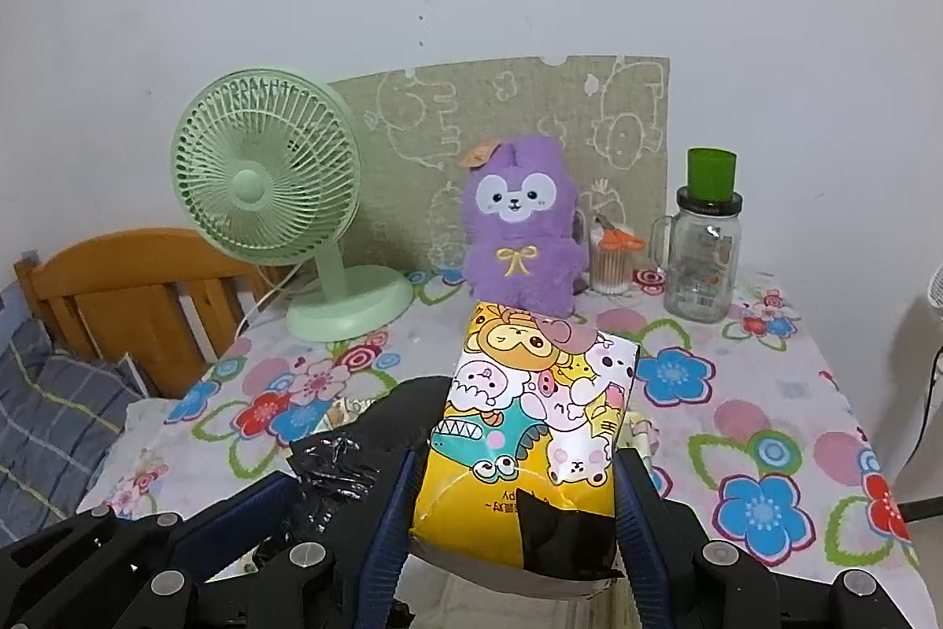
if the fingers only open to 24 millimetres, is the yellow pack too wide for them?
A) No
B) Yes
Answer:
B
From the purple plush toy at (x=523, y=258), in which camera directions and by how much does the yellow pack at (x=518, y=475) lie? Left/right, up/down, forward/back please.
A) 10 millimetres left, then 117 millimetres down, then 416 millimetres back
B) 10 millimetres left, then 117 millimetres up, then 416 millimetres back
Answer:
A
